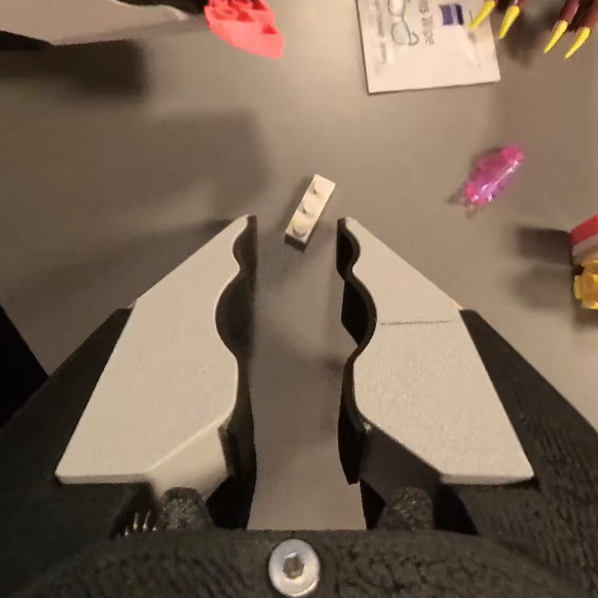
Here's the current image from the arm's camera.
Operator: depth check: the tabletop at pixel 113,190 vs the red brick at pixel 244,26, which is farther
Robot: tabletop
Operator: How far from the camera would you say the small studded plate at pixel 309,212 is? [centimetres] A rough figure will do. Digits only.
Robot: 15
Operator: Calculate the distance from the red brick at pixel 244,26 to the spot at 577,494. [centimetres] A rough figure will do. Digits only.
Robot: 13
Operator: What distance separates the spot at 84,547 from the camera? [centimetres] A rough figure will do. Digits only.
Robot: 6
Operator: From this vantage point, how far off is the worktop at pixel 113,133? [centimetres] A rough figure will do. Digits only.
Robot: 16
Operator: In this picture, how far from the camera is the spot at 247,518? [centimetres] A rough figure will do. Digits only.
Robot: 15
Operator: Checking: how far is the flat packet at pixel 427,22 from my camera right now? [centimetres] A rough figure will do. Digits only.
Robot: 16
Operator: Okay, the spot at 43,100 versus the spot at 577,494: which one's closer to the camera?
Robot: spot at 577,494
